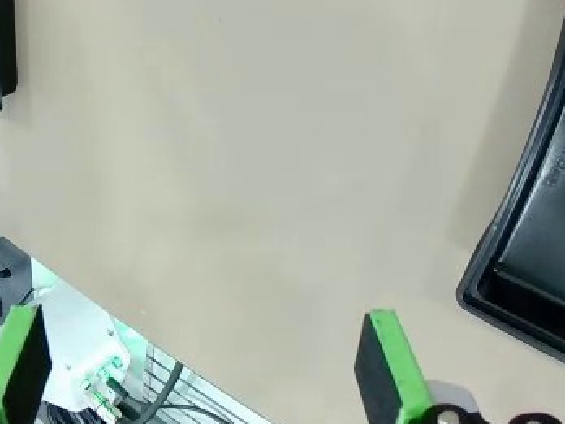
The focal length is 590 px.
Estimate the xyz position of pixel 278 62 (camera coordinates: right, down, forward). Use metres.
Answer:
(-0.001, -0.087, 0.333)

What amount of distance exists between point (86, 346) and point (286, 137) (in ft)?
1.632

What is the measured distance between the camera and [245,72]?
13.63 inches

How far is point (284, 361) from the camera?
41.9 centimetres

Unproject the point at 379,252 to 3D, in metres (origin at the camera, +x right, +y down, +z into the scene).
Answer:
(0.058, 0.025, 0.346)

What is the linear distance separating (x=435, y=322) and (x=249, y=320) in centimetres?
14.4

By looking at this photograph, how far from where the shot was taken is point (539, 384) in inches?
12.53

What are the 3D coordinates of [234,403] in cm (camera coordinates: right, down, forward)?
(-5.4, 23.8, 69.3)

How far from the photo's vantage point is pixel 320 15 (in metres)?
0.307

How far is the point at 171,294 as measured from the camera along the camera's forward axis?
1.507ft

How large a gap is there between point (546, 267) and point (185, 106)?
24.8 cm

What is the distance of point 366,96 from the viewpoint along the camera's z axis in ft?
1.026

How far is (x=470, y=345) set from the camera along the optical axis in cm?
33.5

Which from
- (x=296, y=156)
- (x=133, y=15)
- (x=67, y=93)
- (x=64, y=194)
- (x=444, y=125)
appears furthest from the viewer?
(x=64, y=194)

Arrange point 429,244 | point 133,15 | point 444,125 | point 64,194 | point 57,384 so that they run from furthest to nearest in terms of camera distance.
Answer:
1. point 57,384
2. point 64,194
3. point 133,15
4. point 429,244
5. point 444,125

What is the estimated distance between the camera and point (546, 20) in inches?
9.77

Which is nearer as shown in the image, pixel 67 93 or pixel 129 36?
pixel 129 36

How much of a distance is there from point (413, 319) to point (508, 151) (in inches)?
4.78

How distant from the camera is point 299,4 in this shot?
311 millimetres

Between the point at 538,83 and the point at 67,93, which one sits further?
the point at 67,93

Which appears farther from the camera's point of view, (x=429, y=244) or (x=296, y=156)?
(x=296, y=156)

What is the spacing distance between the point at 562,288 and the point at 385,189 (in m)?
0.116

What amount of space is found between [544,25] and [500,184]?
85 mm
